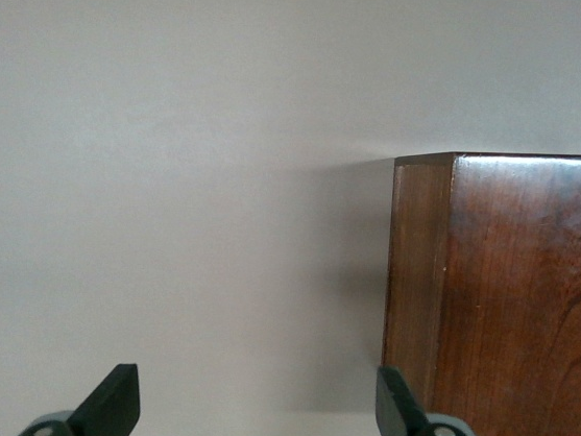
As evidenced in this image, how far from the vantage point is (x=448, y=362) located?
409mm

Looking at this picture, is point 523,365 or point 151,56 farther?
point 151,56

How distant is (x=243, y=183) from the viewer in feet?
1.96

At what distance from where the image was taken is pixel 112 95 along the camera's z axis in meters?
0.58

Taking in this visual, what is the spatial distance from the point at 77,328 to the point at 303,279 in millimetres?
363

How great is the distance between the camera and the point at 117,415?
0.421 ft

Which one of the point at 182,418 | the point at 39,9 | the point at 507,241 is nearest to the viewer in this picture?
the point at 507,241

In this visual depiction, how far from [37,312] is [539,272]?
2.250ft

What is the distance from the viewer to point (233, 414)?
641 millimetres

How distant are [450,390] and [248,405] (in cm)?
34.8

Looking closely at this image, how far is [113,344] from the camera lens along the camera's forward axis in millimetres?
623

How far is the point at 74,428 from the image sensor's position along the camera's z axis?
10.9cm

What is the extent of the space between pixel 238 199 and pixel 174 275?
15.3 cm

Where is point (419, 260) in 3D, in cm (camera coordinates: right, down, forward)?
(15.0, 4.9, 47.0)

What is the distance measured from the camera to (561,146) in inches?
23.50

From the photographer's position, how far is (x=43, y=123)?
0.58m

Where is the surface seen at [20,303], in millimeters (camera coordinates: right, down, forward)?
(-422, 133, 613)

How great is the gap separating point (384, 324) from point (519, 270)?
0.871ft

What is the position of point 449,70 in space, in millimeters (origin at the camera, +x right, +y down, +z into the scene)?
(224, -208, 581)

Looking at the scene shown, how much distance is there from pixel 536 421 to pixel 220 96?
55.3 centimetres

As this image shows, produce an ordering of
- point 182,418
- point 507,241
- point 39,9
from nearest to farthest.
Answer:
point 507,241
point 39,9
point 182,418

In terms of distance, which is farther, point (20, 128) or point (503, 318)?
point (20, 128)

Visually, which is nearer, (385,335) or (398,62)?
(398,62)
